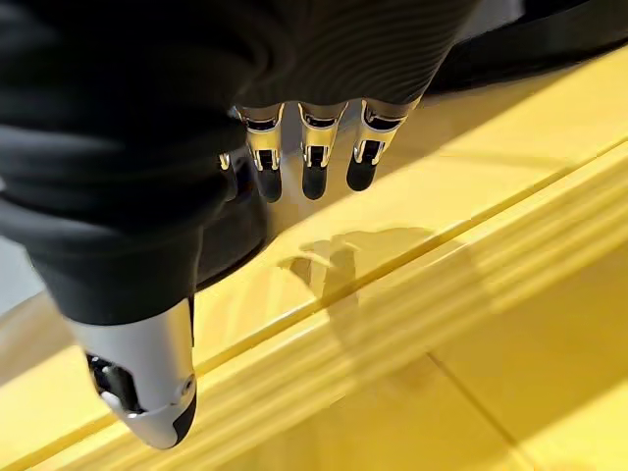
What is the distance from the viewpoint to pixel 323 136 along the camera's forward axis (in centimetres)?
15.0

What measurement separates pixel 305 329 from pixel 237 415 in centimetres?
5.2

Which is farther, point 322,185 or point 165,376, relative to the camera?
point 322,185

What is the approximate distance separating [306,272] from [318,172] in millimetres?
54

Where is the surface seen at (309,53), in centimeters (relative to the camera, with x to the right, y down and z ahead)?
(0.2, -4.4, 7.0)

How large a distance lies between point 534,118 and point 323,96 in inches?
8.26

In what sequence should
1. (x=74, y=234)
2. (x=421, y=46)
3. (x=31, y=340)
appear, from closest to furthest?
(x=74, y=234) < (x=421, y=46) < (x=31, y=340)

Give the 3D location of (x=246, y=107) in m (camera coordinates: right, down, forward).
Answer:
(-0.019, -0.052, 0.112)

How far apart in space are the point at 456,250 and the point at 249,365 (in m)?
0.103

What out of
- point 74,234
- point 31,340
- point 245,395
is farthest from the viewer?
point 31,340

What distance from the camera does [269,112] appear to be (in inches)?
5.29

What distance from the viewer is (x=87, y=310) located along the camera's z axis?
0.205 feet

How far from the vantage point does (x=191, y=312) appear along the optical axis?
7.9 centimetres

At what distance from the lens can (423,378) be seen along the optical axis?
44.6cm

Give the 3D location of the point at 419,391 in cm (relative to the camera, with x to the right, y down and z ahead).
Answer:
(16.8, 19.7, 43.5)

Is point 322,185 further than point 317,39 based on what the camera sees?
Yes

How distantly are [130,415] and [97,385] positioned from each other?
0.012m

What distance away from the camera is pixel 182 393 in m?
0.087

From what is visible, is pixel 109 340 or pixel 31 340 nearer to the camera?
pixel 109 340

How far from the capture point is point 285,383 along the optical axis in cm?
14.3

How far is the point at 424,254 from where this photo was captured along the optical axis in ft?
0.467

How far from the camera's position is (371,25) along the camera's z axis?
0.065 m

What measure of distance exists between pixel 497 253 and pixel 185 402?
0.448ft
